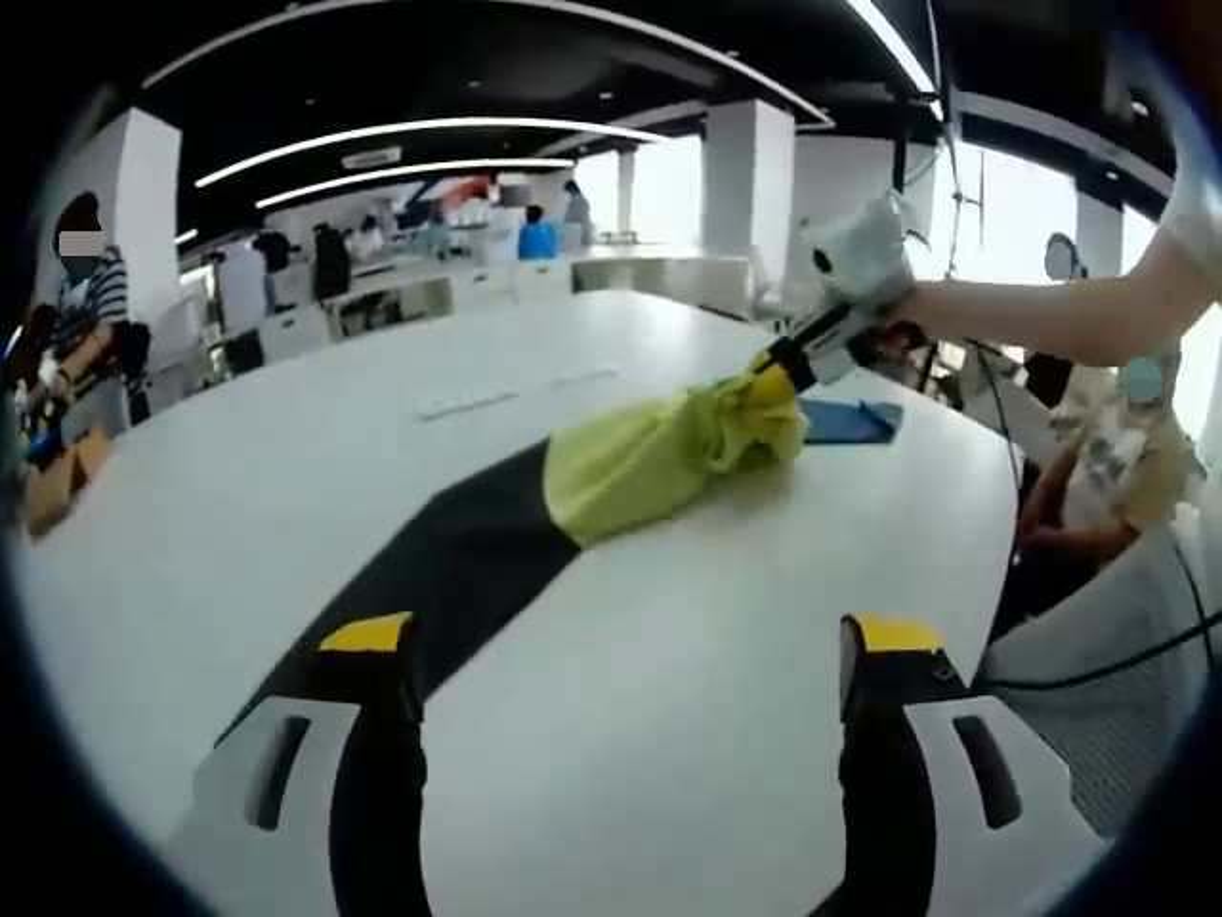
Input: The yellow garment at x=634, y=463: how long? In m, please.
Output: 0.23
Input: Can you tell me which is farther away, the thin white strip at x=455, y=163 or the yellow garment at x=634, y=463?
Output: thin white strip
